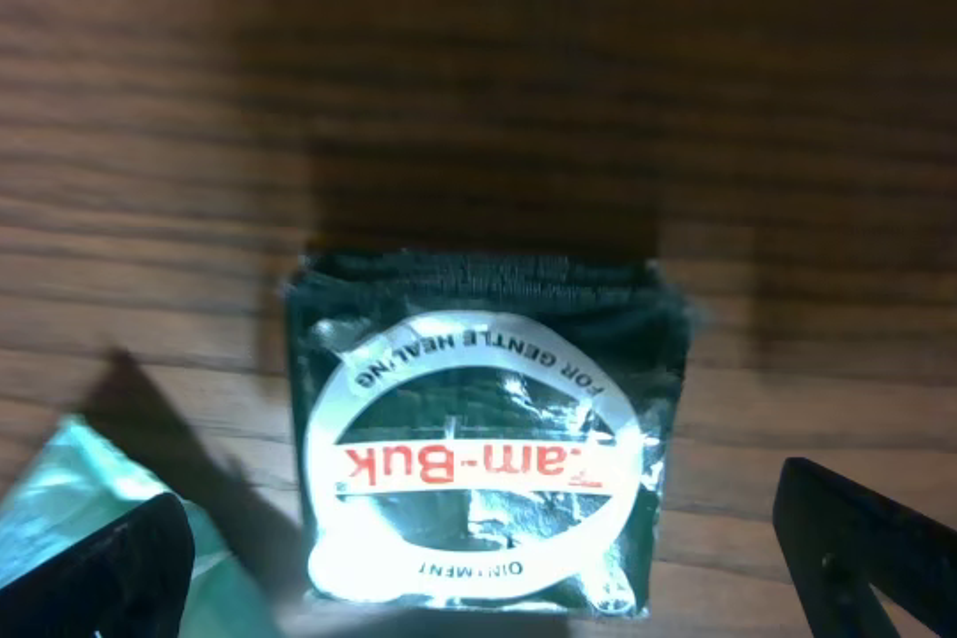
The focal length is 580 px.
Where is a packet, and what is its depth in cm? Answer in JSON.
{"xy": [490, 365], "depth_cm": 9.2}
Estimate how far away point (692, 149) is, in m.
0.10
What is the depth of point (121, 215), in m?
0.11
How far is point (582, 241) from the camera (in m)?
0.11
